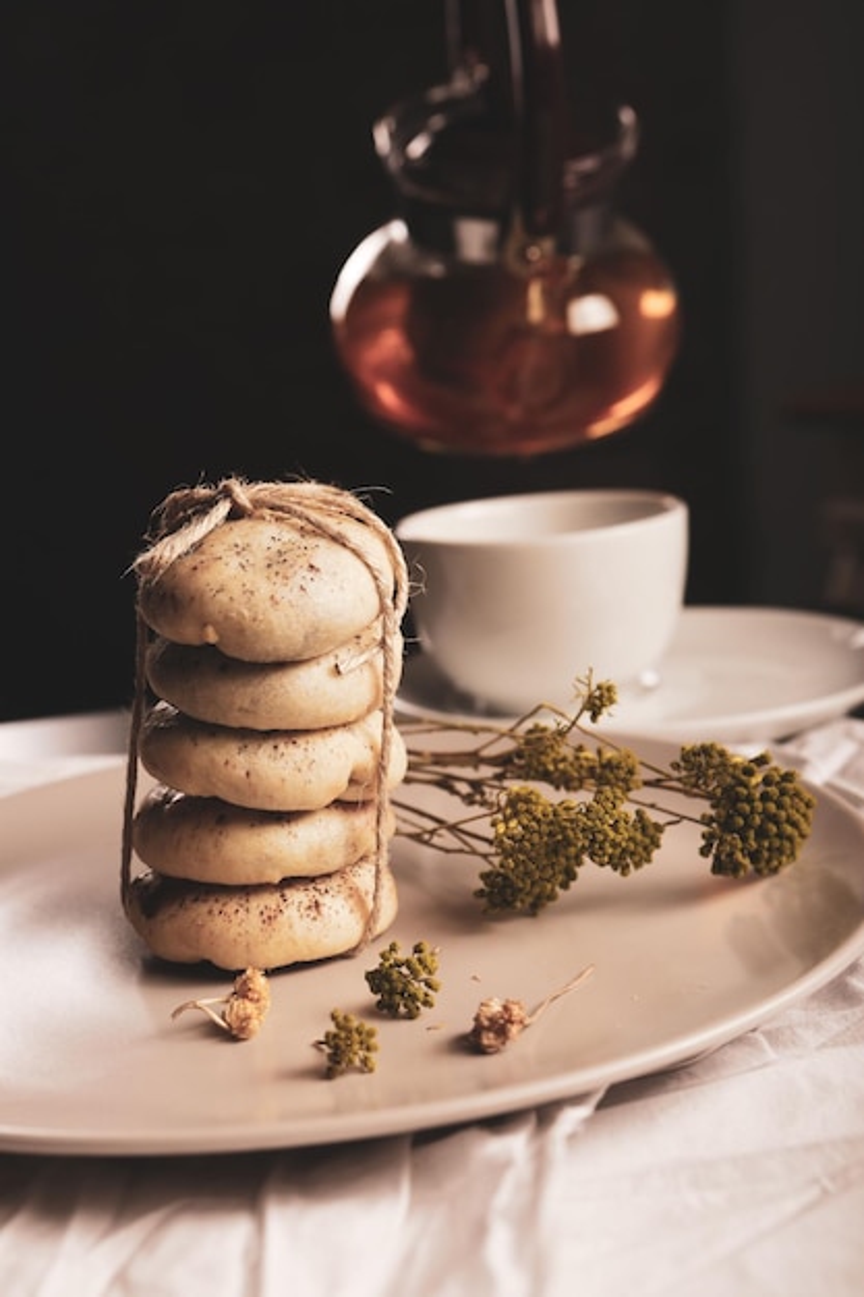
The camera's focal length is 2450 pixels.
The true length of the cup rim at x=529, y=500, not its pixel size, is 10.1 centimeters.
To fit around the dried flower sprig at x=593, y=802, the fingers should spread 5.7 centimeters.
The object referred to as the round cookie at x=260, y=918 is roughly 6.3 centimeters long.
